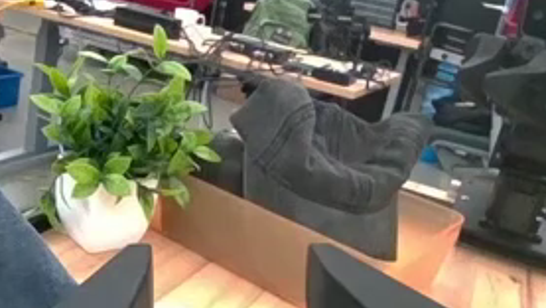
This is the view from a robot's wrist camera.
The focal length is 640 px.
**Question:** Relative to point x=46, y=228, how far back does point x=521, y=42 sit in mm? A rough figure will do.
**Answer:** The depth of point x=521, y=42 minus the depth of point x=46, y=228 comes out to 87 mm.

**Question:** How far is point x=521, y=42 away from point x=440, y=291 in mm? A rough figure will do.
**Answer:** A straight line from point x=521, y=42 to point x=440, y=291 would be 235 mm long.

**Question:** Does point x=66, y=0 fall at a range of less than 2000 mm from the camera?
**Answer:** no

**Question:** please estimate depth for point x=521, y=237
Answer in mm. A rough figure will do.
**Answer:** The camera depth at point x=521, y=237 is 740 mm.

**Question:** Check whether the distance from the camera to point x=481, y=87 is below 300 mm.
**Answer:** no

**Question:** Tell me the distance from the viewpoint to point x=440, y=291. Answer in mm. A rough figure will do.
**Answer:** The camera sees point x=440, y=291 at a depth of 609 mm.

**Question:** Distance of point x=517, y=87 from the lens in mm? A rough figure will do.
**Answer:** The distance between the camera and point x=517, y=87 comes out to 569 mm.

